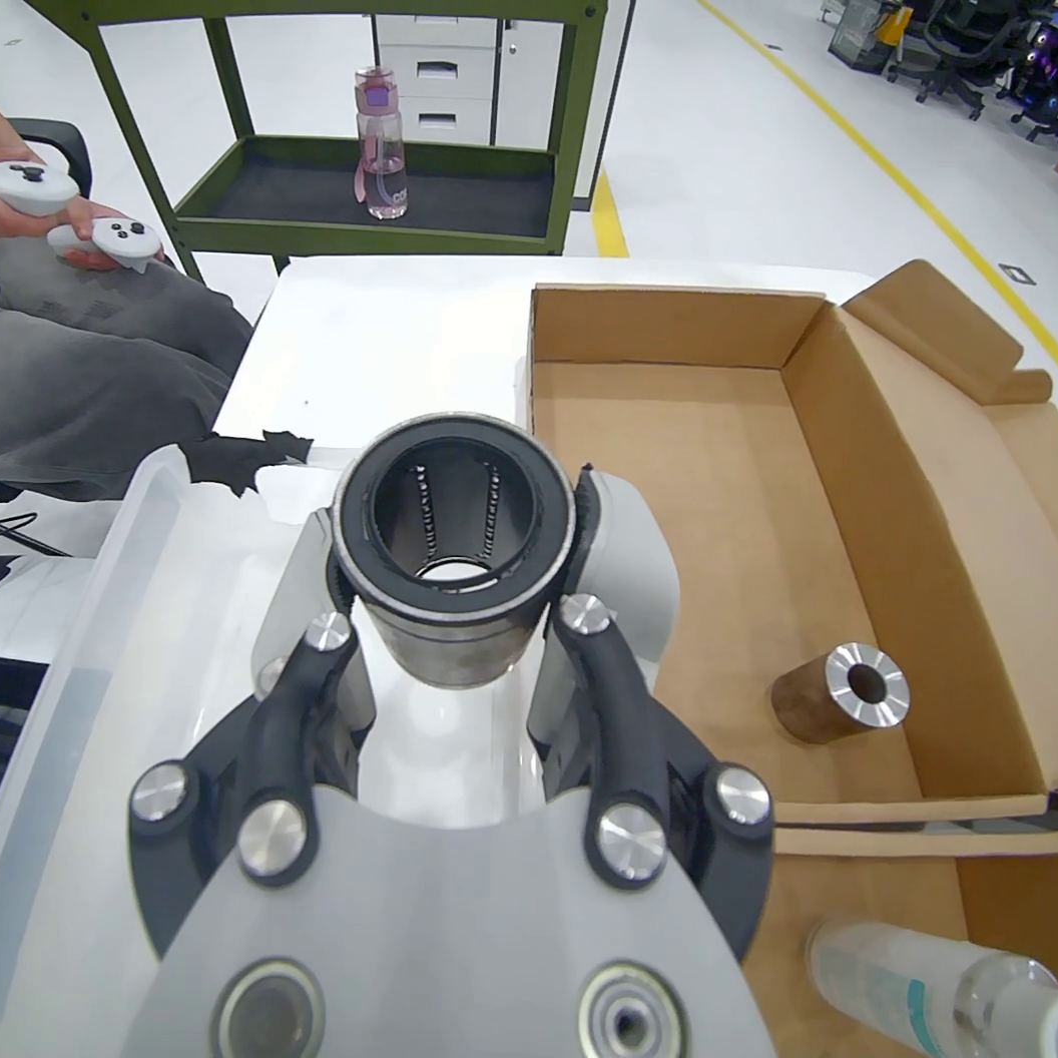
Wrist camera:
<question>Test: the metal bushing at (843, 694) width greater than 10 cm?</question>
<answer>no</answer>
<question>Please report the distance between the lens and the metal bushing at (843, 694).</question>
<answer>20.5 cm</answer>
